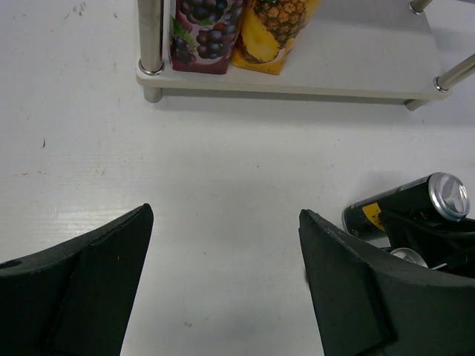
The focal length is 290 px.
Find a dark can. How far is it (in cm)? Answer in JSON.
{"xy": [434, 199], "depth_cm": 29.8}
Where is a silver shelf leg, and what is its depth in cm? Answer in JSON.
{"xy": [152, 18], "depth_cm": 27.5}
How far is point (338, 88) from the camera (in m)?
0.417
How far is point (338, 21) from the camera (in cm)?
45.6
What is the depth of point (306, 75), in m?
0.409
